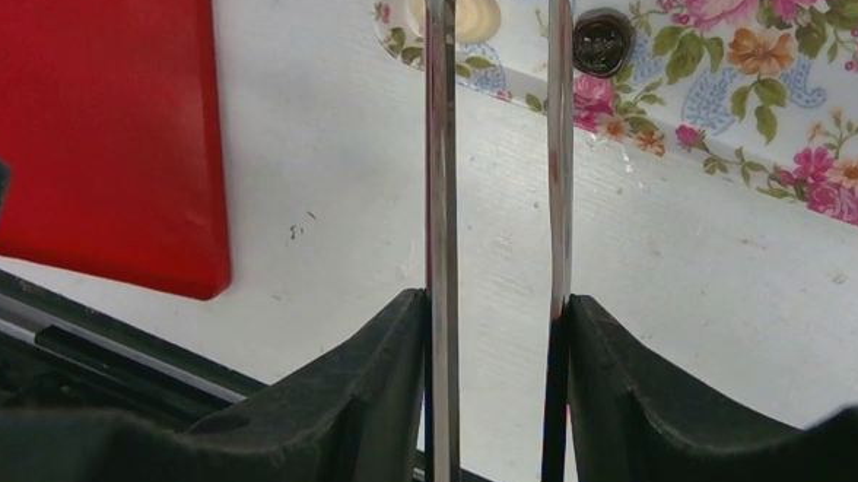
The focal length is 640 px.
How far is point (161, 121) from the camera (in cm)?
32.9
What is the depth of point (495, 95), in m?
0.27
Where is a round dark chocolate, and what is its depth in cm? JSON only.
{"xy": [600, 29], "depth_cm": 24.9}
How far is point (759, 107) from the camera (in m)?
0.26
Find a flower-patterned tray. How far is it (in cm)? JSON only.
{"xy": [810, 81], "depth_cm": 25.3}
